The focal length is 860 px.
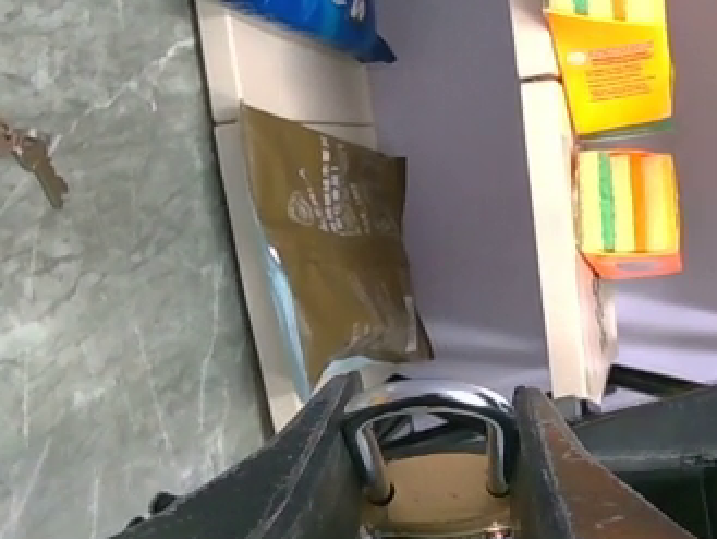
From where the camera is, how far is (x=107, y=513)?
0.473 m

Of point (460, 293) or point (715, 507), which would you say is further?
point (460, 293)

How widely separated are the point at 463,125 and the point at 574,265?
272 mm

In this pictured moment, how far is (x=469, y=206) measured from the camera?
2.594ft

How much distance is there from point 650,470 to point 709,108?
60.7 centimetres

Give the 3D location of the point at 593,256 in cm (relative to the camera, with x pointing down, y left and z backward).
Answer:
(-0.9, -16.6, -58.7)

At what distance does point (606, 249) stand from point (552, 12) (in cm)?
17.6

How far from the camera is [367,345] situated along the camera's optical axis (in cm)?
63.9

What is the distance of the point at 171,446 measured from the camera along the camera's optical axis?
1.722 ft

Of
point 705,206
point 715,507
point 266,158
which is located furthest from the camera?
point 705,206

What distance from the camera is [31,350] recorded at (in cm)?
43.7

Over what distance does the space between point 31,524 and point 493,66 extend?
521 mm

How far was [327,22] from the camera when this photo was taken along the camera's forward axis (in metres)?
0.638

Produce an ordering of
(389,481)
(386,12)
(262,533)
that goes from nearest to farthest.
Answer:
(262,533) < (389,481) < (386,12)

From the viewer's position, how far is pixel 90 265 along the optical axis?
480mm

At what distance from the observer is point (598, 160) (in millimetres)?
577

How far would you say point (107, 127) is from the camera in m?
0.502

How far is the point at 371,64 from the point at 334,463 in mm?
712

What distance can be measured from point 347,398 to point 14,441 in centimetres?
33.5

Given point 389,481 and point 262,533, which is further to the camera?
point 389,481

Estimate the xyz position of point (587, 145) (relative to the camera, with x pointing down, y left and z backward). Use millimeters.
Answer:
(-89, -164, -600)

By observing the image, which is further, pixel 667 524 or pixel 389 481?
pixel 389 481

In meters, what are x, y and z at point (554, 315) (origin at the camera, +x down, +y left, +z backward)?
(0.030, -0.128, -0.544)
